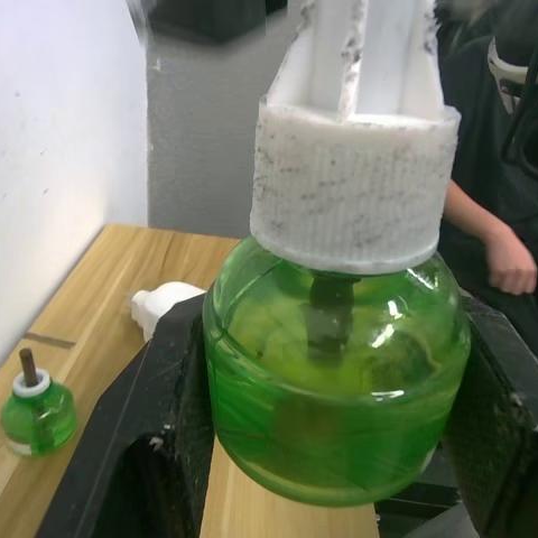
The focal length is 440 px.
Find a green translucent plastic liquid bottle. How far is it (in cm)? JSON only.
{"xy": [343, 380], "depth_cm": 6.2}
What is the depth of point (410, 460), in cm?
7.0
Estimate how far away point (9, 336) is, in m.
0.368
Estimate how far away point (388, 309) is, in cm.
6.3
